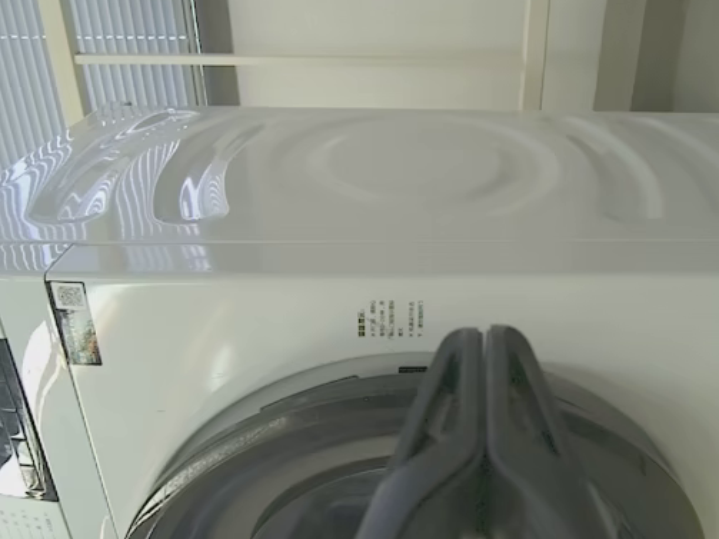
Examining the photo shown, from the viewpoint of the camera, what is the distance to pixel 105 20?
121.1 cm

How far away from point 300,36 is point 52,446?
894mm

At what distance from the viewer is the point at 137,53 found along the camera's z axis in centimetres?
122.5

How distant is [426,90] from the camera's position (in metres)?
1.245

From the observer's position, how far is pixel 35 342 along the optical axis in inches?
18.86

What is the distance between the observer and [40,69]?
1292 millimetres

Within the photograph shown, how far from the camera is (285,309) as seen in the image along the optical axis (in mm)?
454

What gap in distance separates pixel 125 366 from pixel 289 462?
0.404 feet

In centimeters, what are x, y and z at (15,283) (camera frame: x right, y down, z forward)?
(-20.7, 0.8, 46.2)

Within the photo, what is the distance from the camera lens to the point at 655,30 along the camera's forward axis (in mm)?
1076

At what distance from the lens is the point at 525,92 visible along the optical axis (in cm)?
119.6

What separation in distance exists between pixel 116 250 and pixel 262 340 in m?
0.112

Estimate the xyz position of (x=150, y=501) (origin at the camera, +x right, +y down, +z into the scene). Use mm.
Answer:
(-135, 152, 496)

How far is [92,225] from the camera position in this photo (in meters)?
0.512

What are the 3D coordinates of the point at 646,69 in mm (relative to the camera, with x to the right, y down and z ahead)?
(478, -333, 1104)
